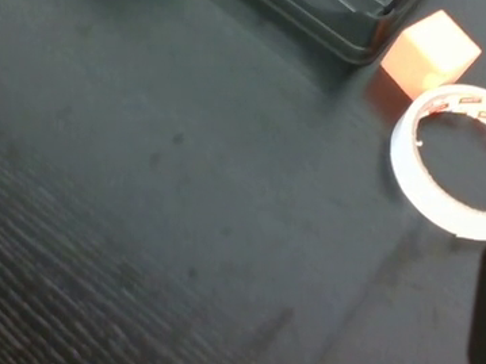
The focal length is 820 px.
Judging by the image, how wide do you think the orange block at (432,53) is?
Answer: 2.0 inches
